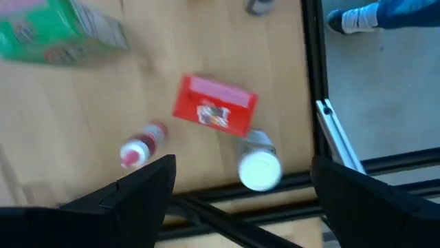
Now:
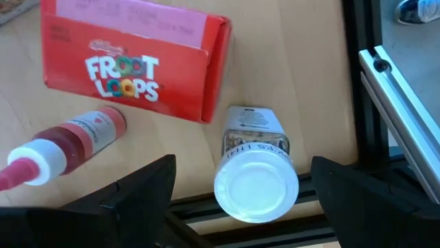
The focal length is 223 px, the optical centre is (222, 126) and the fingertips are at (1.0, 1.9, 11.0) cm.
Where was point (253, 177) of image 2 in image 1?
[259, 165]
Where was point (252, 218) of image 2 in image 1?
[257, 188]
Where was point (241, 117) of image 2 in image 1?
[251, 135]
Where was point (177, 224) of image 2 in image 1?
[201, 203]
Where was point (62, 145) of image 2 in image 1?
[147, 145]
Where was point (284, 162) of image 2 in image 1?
[274, 159]
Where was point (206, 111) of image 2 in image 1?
[244, 133]
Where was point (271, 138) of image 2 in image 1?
[267, 148]
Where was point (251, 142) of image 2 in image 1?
[258, 148]
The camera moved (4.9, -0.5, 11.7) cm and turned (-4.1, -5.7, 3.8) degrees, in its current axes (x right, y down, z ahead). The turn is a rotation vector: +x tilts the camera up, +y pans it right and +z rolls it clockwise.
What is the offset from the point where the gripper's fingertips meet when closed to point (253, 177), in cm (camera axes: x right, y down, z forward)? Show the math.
Match in image 1: (259, 165)
Lens distortion: small
Without the rotation = (259, 165) rotated by (4.1, 5.7, -3.8) degrees = (284, 146)
Disparity in x = 284 - 253 = 31 px
Pixels from centre = 284 - 222 = 62 px
Depth = (focal length * move right - pixels from centre * move ahead) / disparity = (223 * 4.9 - 62 * 11.7) / 31 = (1092.7 - 725.4) / 31 = 367.3 / 31 = 11.8 cm
Right of the camera = (x - centre x) * depth / focal length = (253 - 222) * 11.8 / 223 = 1.6 cm
Down from the camera = (y - centre y) * depth / focal length = (177 - 126) * 11.8 / 223 = 2.7 cm
From the fingertips = (right, down, depth) - fingertips = (1.6, 2.7, 11.8) - (1.0, 1.9, 11.0) = (0.6, 0.8, 0.8) cm
Would the fingertips close on that exact spot? maybe
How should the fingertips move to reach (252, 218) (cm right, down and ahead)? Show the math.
Match in image 1: (257, 188)
Lens distortion: small
Without the rotation = (257, 188) rotated by (4.1, 5.7, -3.8) degrees = (283, 169)
Disparity in y = 169 - 218 = -49 px
Pixels from centre = 169 - 126 = 43 px
Depth = (focal length * move down - pixels from centre * move ahead) / disparity = (223 * (-0.5) - 43 * 11.7) / (-49) = (-111.5 - 503.1) / (-49) = -614.6 / (-49) = 12.5 cm
Right of the camera = (x - centre x) * depth / focal length = (252 - 222) * 12.5 / 223 = 1.7 cm
Down from the camera = (y - centre y) * depth / focal length = (218 - 126) * 12.5 / 223 = 5.2 cm
From the fingertips = (right, down, depth) - fingertips = (1.7, 5.2, 12.5) - (1.0, 1.9, 11.0) = (0.7, 3.3, 1.5) cm
Would the fingertips close on that exact spot? no
